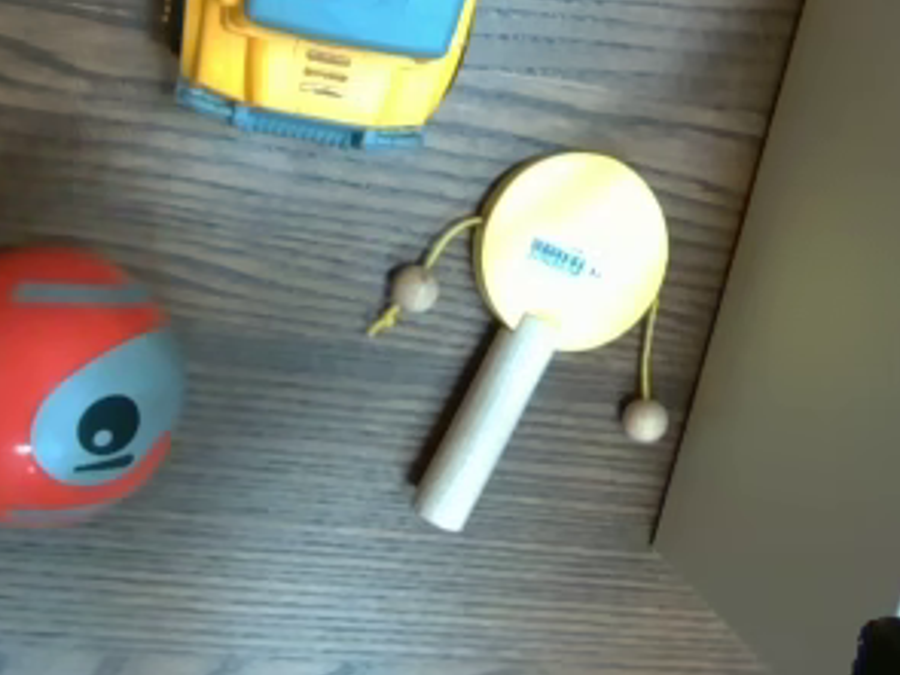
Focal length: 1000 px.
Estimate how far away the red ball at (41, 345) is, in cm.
20.0
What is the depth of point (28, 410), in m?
0.184
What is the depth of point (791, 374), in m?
0.233
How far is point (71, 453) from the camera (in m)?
0.188
